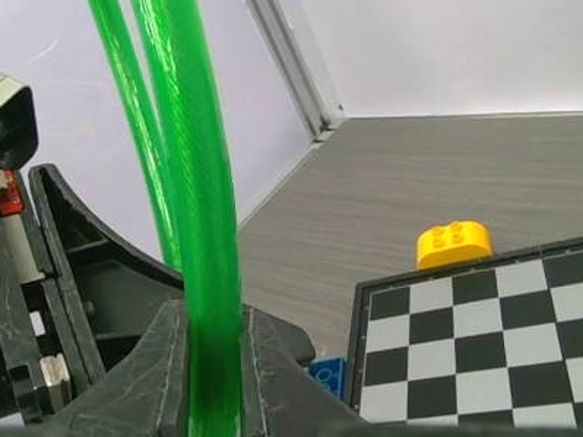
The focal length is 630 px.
closer to viewer the spot at pixel 468,322 vs the spot at pixel 24,317 ... The spot at pixel 24,317.
the spot at pixel 290,433 depth estimate ... 8 centimeters.
the spot at pixel 135,193 depth estimate ... 78 centimeters.
